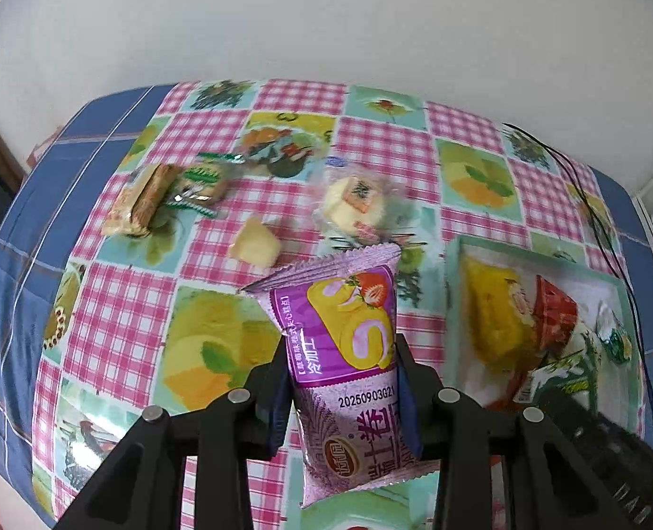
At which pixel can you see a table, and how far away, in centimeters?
[119,312], 22.4 centimeters

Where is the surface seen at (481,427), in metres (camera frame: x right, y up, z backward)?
(0.040, -0.042, -0.059)

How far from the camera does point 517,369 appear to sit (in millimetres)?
179

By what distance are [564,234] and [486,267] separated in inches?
8.08

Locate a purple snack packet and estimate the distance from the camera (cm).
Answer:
(342, 335), 9.0 cm

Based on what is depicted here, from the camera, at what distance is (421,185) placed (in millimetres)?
302

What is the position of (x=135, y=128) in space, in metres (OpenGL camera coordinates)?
(-0.298, 0.210, -0.341)

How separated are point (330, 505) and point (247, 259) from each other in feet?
0.685

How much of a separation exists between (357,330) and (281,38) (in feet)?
1.438

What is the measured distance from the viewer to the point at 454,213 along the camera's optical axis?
0.291 m

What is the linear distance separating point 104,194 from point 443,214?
411mm

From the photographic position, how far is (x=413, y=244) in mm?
272

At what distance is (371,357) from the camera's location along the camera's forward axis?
0.089 m

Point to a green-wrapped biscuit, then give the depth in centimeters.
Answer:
(200, 185), 26.6 centimeters

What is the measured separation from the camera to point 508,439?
0.191ft

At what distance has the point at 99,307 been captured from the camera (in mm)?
223

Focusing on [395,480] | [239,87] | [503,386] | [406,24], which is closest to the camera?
[395,480]

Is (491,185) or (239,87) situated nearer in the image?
(491,185)

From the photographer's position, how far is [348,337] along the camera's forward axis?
90 millimetres

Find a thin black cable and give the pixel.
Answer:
(589,204)

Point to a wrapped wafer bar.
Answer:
(141, 200)

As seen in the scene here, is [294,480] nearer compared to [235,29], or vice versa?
[294,480]
